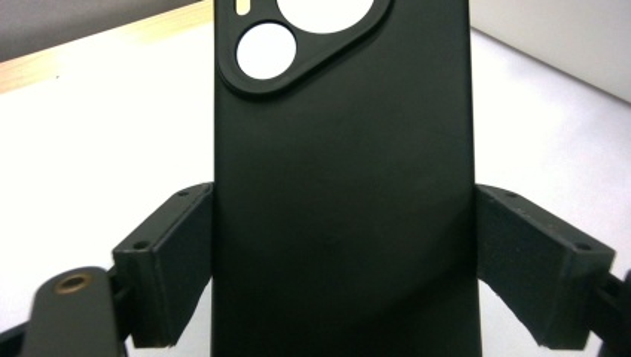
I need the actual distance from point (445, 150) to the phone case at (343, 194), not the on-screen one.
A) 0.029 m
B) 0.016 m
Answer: A)
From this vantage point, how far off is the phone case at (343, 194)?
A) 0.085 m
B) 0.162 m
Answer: A)
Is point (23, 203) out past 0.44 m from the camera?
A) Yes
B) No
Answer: B)
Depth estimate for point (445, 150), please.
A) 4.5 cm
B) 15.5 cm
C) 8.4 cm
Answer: C)
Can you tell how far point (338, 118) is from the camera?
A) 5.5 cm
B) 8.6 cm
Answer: B)
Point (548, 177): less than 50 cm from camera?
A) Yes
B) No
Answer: A)
